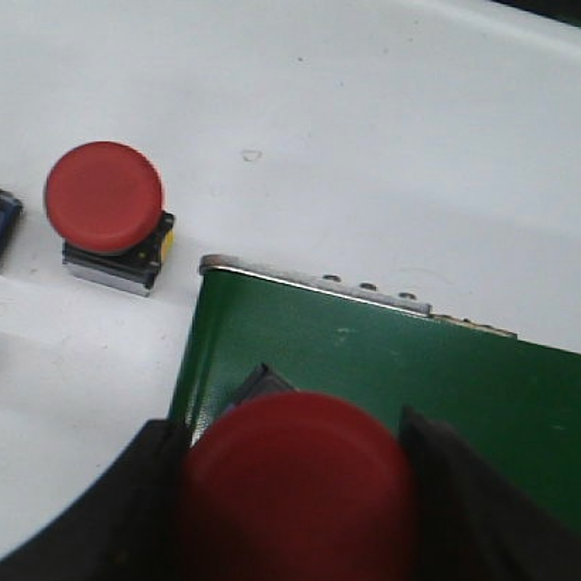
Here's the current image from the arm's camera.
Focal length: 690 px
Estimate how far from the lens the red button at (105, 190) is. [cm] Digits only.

22.9

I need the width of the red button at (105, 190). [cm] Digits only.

3.8

